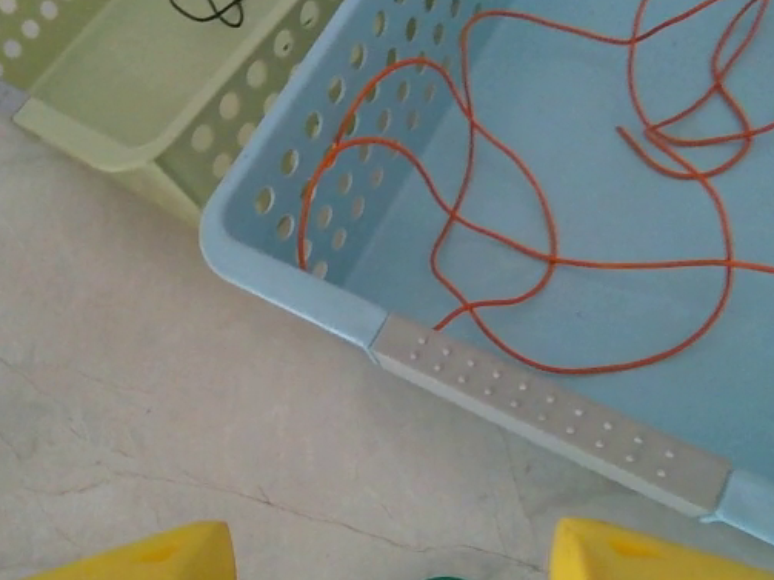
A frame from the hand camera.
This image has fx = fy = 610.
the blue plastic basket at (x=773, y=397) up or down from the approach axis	Down.
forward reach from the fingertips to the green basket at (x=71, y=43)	306 millimetres.
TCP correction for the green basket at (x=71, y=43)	Left: 178 millimetres and up: 65 millimetres.
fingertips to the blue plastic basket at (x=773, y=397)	161 millimetres.
